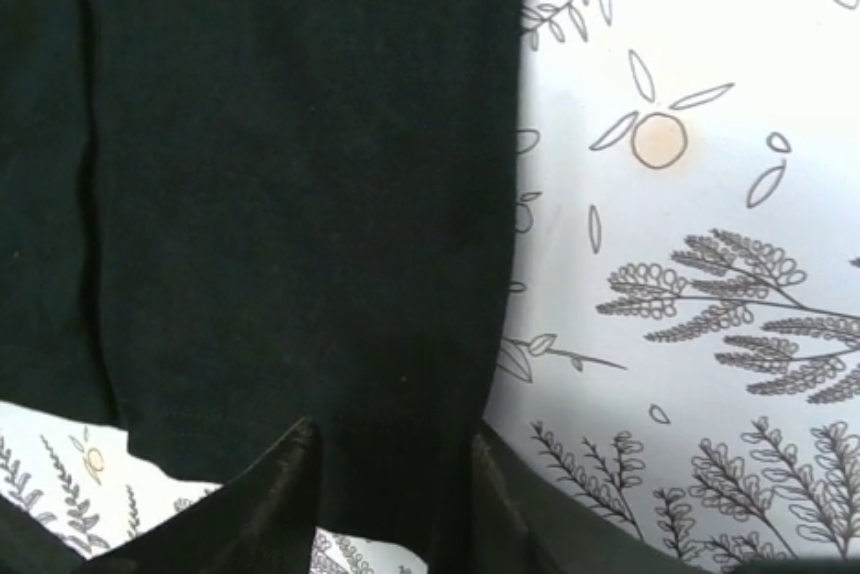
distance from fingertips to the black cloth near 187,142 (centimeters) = 8.6
